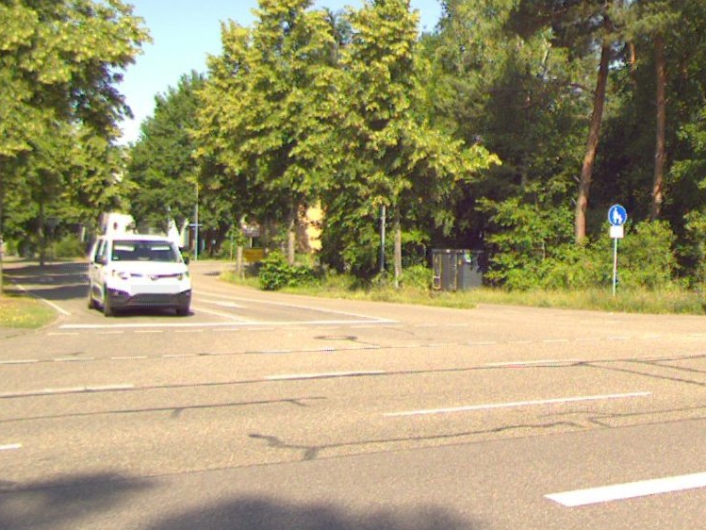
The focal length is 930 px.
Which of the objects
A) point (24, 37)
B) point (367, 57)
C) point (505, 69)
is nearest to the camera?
point (24, 37)

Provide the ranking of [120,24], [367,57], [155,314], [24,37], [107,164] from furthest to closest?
[107,164] > [367,57] > [120,24] > [24,37] > [155,314]

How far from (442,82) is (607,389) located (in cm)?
3335

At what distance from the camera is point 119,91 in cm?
2695

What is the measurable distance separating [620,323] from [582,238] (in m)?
20.4

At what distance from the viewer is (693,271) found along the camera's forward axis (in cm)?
2784

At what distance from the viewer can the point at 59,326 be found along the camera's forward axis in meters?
17.1

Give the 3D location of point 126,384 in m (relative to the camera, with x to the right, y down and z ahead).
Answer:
(-2.29, 1.17, 10.07)

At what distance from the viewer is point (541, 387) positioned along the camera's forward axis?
365 inches

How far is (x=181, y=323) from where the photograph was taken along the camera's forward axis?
59.0ft

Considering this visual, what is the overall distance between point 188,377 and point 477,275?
2794 cm

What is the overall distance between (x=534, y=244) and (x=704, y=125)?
812 centimetres

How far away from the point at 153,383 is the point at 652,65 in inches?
1070

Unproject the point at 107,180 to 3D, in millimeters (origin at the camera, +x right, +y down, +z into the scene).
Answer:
(-18743, -6366, 75352)

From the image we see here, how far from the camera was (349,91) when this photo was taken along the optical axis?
31190 millimetres

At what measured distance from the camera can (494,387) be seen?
930cm

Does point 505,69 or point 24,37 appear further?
point 505,69

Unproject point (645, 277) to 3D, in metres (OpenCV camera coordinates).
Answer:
(9.23, 0.41, 28.38)

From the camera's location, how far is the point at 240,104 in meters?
41.2

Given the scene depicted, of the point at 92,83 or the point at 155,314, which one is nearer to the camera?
the point at 155,314

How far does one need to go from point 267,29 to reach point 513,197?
1276cm

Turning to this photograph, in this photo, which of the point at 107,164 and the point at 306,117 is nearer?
the point at 306,117

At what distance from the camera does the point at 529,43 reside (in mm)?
41633
